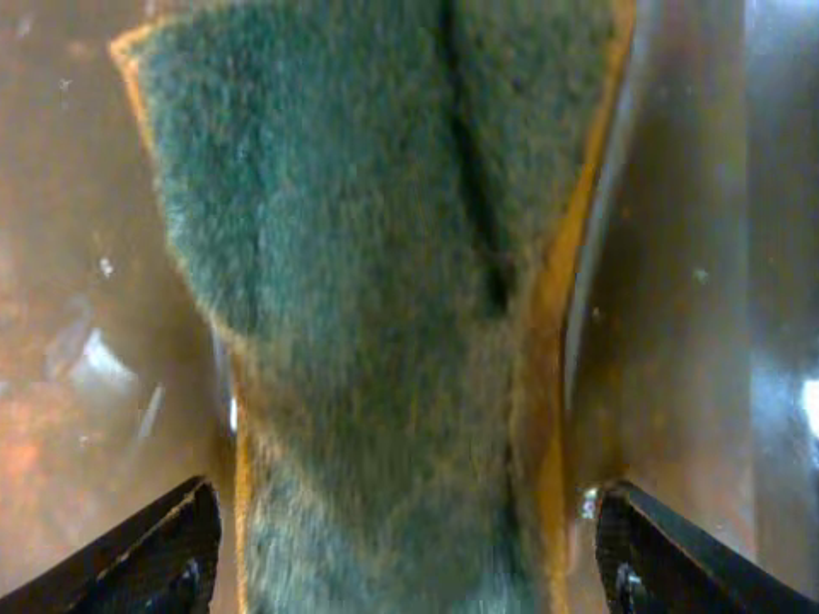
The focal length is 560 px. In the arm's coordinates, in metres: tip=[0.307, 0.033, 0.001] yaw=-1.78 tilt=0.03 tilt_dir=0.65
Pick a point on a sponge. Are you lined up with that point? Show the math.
Sponge: pixel (364, 127)
Spot straight below the gripper: (405, 508)
Gap right in the picture ~ -0.005 m
Gap up in the picture ~ 0.062 m
Picture right, in the arm's axes = (cos(yaw), sin(yaw)) = (cos(-1.78), sin(-1.78)) = (-0.208, -0.978)
Picture up, in the arm's axes = (-sin(yaw), cos(yaw)) = (0.978, -0.208)
Move = gap right * picture right + gap up * picture up = -0.005 * (-0.208, -0.978) + 0.062 * (0.978, -0.208) = (0.062, -0.008) m
Target = tip + move = (0.307, 0.033) + (0.062, -0.008) = (0.369, 0.025) m
Length of the move = sqrt(0.062**2 + (-0.008)**2) = 0.063 m
Lined up (within 0.02 m)? 0.063 >= 0.02, so no
